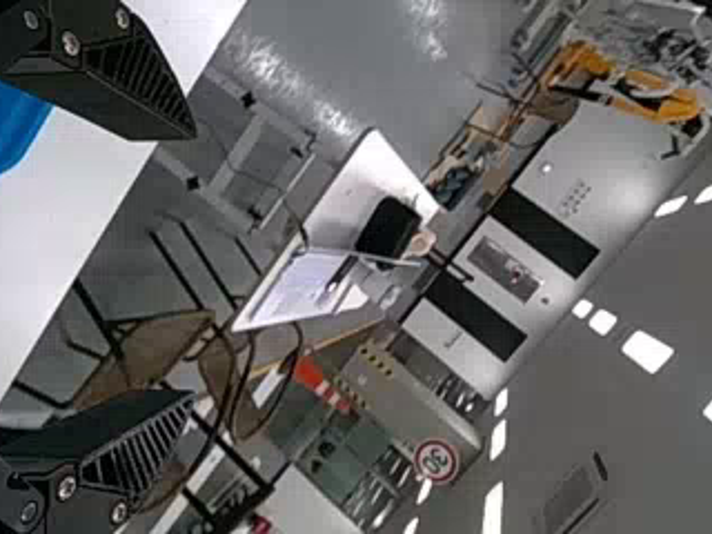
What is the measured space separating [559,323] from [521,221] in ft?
7.00

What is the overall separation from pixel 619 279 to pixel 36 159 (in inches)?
338.63

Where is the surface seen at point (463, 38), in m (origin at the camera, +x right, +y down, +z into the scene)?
(0.698, -1.475, 3.074)

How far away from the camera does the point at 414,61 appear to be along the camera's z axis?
2.77 m

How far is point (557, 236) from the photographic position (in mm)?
9301

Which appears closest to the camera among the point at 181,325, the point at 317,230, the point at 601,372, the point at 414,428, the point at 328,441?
the point at 317,230

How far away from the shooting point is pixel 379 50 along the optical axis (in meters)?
2.38

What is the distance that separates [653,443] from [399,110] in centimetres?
299.6

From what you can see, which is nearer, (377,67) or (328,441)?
(377,67)

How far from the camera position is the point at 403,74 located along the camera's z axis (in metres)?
2.79

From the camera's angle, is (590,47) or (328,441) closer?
(590,47)

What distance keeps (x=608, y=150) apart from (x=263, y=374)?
7.75 metres

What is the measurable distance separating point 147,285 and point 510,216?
27.976ft

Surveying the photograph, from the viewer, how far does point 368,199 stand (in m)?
1.38

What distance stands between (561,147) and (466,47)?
22.178 ft

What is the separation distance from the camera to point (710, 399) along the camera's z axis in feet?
10.47

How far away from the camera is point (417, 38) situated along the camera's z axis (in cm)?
260.6

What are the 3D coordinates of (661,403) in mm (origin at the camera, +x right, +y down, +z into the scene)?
(2437, 1092, 3748)

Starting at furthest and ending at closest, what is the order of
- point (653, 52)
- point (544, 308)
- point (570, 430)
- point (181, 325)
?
point (544, 308)
point (570, 430)
point (653, 52)
point (181, 325)

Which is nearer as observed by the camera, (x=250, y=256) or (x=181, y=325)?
(x=181, y=325)

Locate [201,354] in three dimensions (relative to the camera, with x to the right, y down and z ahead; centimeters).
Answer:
(-61.4, 35.0, 193.1)

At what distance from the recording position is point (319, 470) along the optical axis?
10.32 metres

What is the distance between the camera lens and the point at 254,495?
6.758ft
